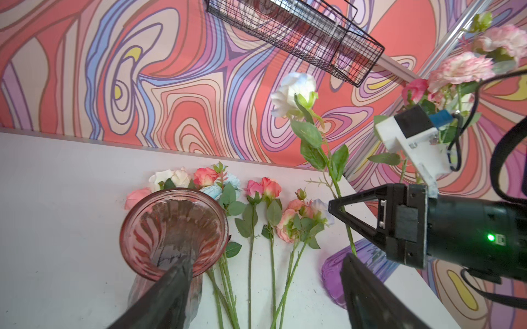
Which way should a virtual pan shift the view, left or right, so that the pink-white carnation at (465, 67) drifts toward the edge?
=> left
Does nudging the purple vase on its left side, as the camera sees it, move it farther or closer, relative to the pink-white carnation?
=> closer
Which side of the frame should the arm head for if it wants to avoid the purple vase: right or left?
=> left
